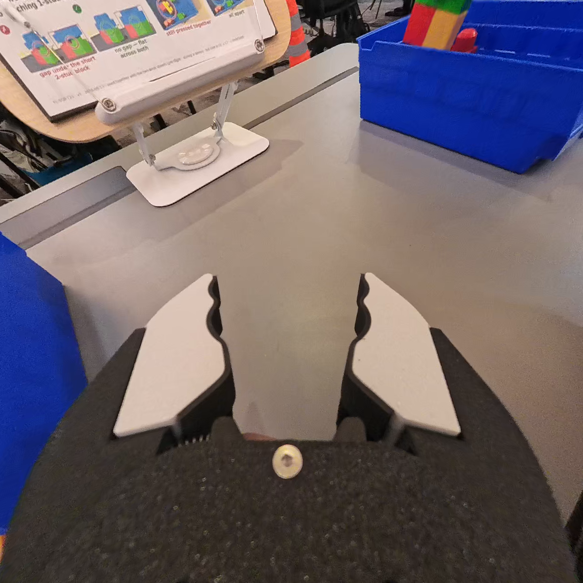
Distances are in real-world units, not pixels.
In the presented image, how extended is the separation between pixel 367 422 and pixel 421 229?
26.4 centimetres

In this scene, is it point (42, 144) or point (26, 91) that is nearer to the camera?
point (26, 91)

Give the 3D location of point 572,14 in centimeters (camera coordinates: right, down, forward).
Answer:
(36.7, -36.1, 31.9)

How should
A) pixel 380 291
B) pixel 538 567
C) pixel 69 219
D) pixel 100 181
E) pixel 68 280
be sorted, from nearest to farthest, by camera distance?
1. pixel 538 567
2. pixel 380 291
3. pixel 68 280
4. pixel 69 219
5. pixel 100 181

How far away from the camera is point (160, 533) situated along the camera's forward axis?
0.040 metres

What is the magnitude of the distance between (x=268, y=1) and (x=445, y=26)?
232 millimetres

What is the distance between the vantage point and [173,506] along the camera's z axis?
1.70 inches

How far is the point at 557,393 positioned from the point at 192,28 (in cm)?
48.5

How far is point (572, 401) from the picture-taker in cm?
17.1

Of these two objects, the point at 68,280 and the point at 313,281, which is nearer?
the point at 313,281

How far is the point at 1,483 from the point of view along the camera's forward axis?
4.48 inches

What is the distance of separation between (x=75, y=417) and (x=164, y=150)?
53.1 cm

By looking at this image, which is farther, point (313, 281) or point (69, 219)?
point (69, 219)

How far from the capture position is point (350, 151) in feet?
1.254

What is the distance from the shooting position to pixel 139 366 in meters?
0.073

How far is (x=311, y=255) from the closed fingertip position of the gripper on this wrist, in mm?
140

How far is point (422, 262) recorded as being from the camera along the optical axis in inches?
9.92

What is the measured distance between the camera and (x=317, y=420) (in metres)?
0.187

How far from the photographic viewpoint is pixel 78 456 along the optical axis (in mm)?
53

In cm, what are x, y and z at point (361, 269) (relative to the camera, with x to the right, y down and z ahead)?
(7.4, -2.4, 25.8)

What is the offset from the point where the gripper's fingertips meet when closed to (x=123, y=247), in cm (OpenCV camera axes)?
(-22.7, -5.1, 18.9)

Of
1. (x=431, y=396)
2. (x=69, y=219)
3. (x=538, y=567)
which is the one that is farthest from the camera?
(x=69, y=219)

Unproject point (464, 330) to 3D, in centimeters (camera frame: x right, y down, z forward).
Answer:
(14.7, 3.3, 20.8)

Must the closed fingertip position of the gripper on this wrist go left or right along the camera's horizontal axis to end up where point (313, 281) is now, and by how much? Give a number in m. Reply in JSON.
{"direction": "right", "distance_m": 0.024}

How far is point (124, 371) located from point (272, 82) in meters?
0.745

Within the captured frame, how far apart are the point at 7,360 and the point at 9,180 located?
292.9 centimetres

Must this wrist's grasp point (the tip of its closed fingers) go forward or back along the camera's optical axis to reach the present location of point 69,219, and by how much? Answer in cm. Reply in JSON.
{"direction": "forward", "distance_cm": 24.2}
